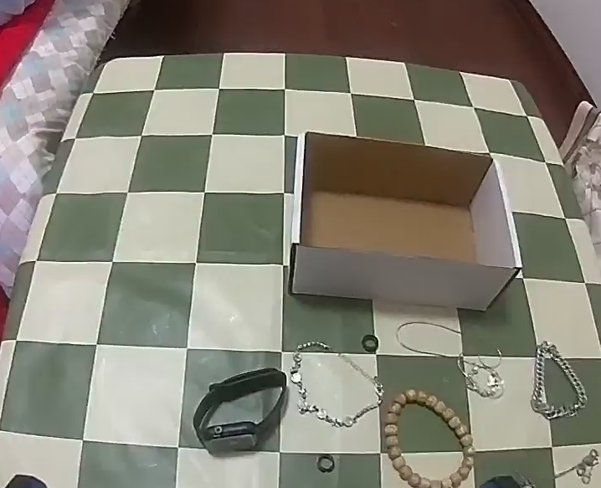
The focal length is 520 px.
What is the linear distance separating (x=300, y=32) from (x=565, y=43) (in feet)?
2.773

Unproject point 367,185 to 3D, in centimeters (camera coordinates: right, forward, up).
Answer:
(6.5, 49.1, 5.7)

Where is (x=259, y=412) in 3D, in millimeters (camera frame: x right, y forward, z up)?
(-30, 371, -126)

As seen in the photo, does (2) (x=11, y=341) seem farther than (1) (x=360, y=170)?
No

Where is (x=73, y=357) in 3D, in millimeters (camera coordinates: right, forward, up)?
(-186, 383, -89)

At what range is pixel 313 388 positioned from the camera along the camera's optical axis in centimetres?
38.6

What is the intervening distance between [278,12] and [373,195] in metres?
1.239

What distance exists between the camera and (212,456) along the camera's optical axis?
13.74 inches

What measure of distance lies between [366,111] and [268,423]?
36.9 cm

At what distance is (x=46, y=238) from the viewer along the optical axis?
44.7 cm

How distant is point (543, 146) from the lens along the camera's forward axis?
57.5 centimetres

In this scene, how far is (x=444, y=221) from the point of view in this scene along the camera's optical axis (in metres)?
0.488

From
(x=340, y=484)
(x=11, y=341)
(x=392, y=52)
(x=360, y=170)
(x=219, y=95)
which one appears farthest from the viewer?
(x=392, y=52)

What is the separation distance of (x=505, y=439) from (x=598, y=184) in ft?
2.240

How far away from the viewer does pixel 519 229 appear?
49.5 centimetres

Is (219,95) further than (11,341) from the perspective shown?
Yes

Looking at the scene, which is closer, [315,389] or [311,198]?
[315,389]

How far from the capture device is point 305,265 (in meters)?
0.397

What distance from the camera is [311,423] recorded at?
0.370 m

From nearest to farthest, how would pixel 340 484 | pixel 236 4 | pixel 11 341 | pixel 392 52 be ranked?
1. pixel 340 484
2. pixel 11 341
3. pixel 392 52
4. pixel 236 4

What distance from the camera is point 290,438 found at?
363mm

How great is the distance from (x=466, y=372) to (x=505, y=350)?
4.5cm

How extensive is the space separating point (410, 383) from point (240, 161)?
273 millimetres
